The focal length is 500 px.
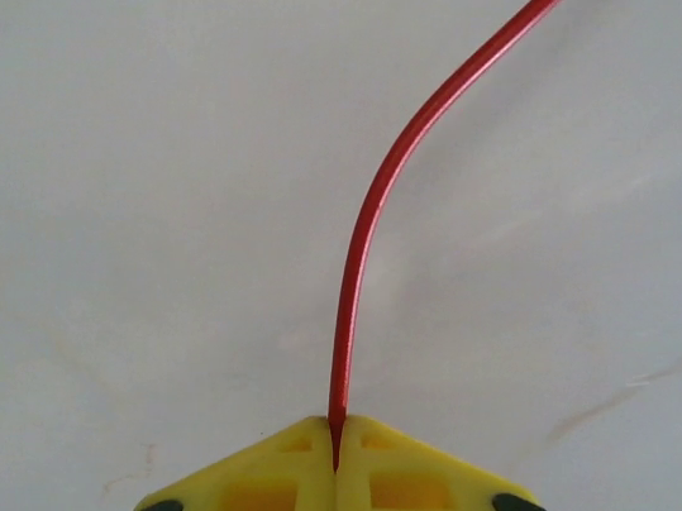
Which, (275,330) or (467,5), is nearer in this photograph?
(467,5)

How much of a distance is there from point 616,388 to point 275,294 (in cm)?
9.1

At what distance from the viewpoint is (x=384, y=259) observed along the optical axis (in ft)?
0.38

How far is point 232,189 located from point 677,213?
0.328ft

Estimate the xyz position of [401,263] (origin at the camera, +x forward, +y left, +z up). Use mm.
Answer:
(115, -14, -2)

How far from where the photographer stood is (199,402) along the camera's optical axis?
0.13 metres

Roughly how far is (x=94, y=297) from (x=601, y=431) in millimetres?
134

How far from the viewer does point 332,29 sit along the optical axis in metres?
0.10

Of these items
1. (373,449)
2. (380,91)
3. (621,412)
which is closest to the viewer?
(373,449)

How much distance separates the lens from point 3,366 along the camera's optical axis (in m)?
0.12

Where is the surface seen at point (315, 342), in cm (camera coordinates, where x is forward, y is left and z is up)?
(12.2, 0.6, -2.1)

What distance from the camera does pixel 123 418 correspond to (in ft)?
0.42

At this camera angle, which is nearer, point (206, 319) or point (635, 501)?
point (206, 319)

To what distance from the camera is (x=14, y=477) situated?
0.439ft

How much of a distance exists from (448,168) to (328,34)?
37 mm

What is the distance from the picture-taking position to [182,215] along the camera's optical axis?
0.362 ft

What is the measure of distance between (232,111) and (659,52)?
0.09 meters

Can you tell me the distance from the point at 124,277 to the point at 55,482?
2.66 inches

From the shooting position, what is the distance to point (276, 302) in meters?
0.12

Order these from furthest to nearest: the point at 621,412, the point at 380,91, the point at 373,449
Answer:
1. the point at 621,412
2. the point at 380,91
3. the point at 373,449

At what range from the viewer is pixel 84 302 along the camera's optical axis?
4.60 inches

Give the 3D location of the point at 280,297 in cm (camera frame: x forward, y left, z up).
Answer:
(11.8, 1.4, -1.0)

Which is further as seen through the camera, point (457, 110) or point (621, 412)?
point (621, 412)
